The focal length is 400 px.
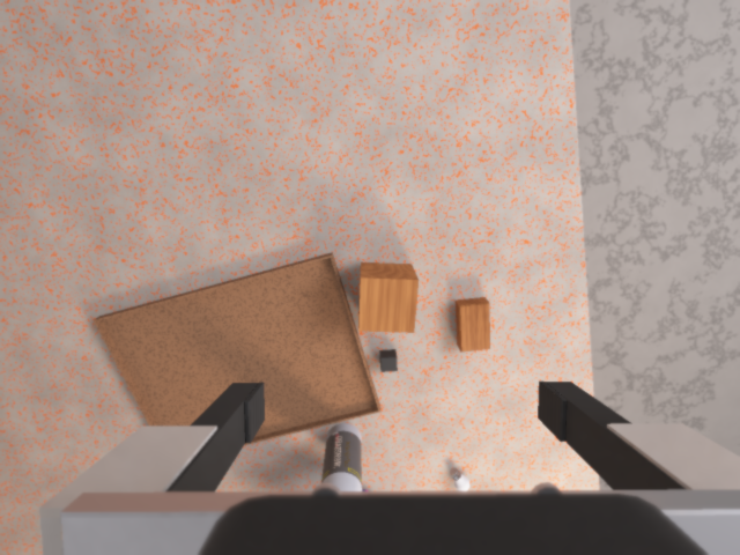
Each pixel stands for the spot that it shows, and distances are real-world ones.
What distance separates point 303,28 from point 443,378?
1.379 ft

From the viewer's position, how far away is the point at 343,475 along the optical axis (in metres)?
0.447

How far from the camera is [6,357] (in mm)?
491

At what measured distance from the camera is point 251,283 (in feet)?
1.529

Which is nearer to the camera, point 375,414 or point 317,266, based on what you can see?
point 317,266

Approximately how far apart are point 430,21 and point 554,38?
12.4cm

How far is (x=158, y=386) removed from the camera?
1.655 ft

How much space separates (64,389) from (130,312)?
0.145 m

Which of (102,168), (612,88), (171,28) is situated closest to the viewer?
(171,28)

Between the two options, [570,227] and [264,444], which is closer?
[570,227]

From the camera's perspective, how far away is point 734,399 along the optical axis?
125.7 cm

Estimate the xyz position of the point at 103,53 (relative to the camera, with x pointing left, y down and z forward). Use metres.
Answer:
(0.259, -0.218, 0.394)

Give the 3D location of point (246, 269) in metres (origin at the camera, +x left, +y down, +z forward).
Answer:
(0.141, -0.009, 0.464)

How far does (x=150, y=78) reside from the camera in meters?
0.401

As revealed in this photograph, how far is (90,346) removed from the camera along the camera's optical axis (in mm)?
489

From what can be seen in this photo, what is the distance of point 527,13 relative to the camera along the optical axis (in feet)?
1.286

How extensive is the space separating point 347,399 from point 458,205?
0.277m
